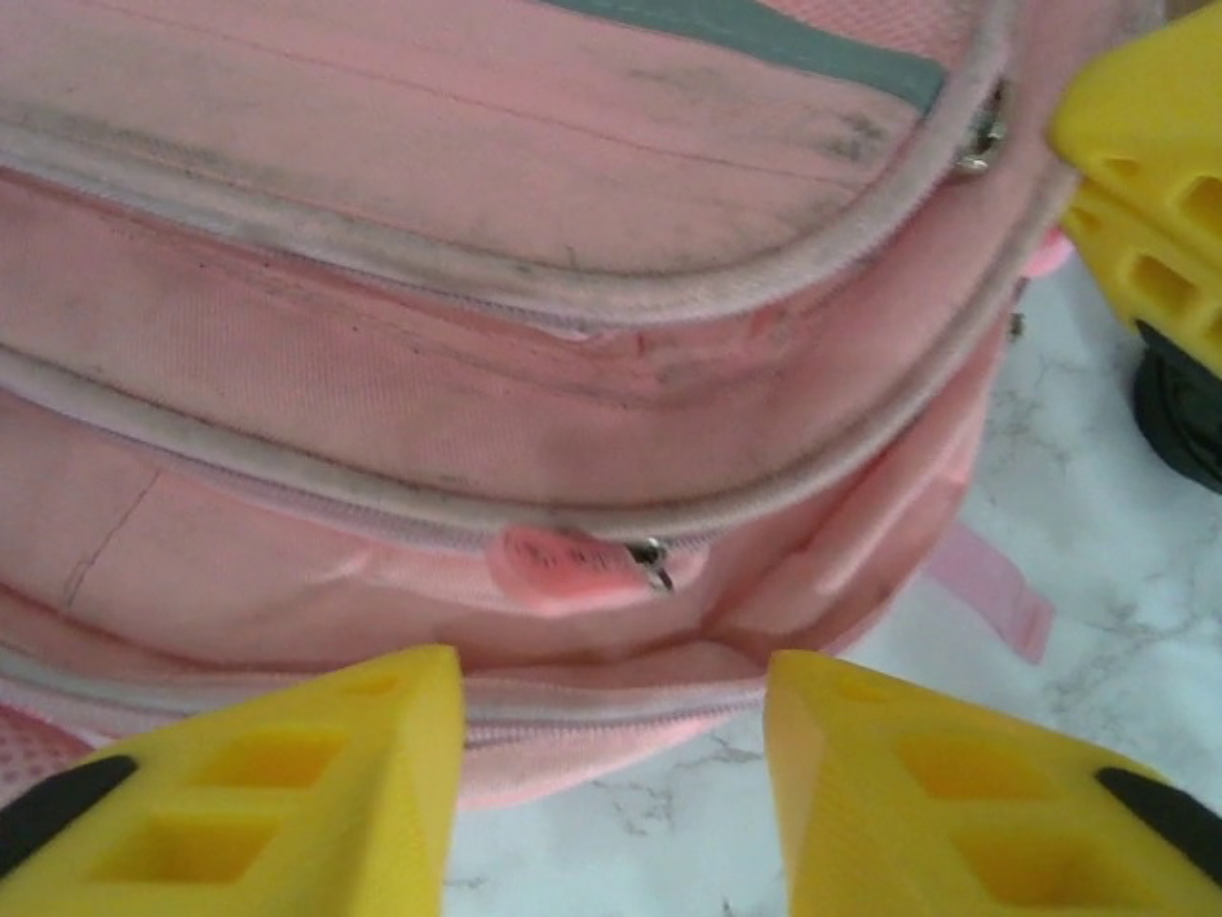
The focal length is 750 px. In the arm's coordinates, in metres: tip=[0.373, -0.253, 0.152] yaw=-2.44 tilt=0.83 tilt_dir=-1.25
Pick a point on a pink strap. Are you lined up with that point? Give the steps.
Pink strap: at (993, 593)
Going straight down, the gripper lands at: (440, 657)
Error right in the picture ≈ 0.218 m
Error up in the picture ≈ 0.025 m
Picture right, in the arm's axes = (cos(yaw), sin(yaw)) = (cos(-2.44), sin(-2.44)) = (-0.764, -0.645)
Picture up, in the arm's axes = (-sin(yaw), cos(yaw)) = (0.645, -0.764)
Move = error right × picture right + error up × picture up = 0.218 × (-0.764, -0.645) + 0.025 × (0.645, -0.764) = (-0.150, -0.160) m
Target = tip + move = (0.373, -0.253) + (-0.150, -0.160) = (0.223, -0.413) m
Distance to move = √((-0.150)² + (-0.160)²) = 0.219 m
Lined up (within 0.02 m)? 0.219 ≥ 0.02, so no
